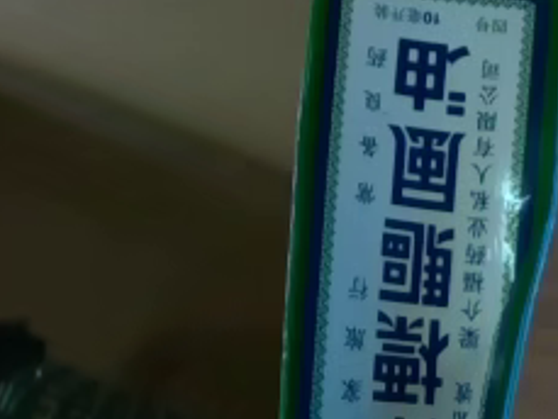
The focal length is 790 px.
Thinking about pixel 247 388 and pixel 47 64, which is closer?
pixel 47 64

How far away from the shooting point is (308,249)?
0.261 feet

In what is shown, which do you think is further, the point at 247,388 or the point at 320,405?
the point at 247,388

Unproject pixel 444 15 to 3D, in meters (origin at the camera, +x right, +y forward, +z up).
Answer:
(0.017, 0.078, 0.020)

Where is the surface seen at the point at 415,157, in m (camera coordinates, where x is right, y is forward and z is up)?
(0.014, 0.078, 0.005)

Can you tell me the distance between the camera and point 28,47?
70.1cm

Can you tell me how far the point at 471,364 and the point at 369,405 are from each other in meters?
0.01

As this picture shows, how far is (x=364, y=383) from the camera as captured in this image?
7.8 centimetres

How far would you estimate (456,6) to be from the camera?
78mm

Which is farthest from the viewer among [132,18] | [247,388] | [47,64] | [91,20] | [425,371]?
[247,388]

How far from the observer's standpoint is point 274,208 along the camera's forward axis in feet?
2.91

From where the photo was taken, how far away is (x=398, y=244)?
0.08 metres

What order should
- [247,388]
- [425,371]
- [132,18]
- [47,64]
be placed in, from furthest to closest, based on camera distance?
[247,388]
[47,64]
[132,18]
[425,371]

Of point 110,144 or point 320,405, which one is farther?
point 110,144

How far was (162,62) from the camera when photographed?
0.59m

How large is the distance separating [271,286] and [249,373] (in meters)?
0.10

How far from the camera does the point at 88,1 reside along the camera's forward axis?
1.731 ft

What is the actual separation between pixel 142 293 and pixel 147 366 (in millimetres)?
80

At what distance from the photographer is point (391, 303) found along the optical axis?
78 mm

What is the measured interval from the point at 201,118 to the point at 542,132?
2.103ft

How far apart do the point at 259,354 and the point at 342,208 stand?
2.704ft

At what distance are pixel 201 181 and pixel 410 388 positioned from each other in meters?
0.82

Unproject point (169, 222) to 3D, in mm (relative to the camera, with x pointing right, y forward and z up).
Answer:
(-116, 893, -14)
